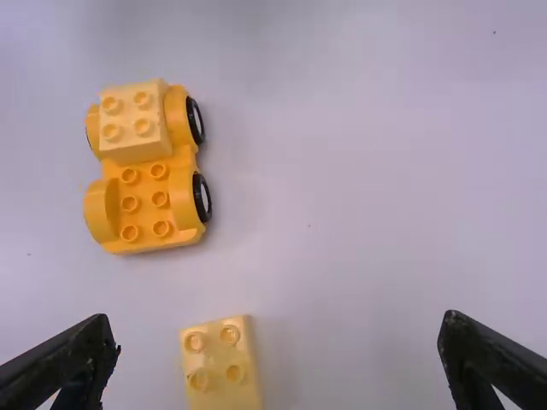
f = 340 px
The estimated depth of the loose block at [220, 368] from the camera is 14.9 cm.
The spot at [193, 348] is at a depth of 15.2 cm.
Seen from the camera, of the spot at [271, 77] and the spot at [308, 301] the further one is the spot at [271, 77].
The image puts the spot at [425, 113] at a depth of 20.3 cm.
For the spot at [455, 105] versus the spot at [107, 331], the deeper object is the spot at [455, 105].
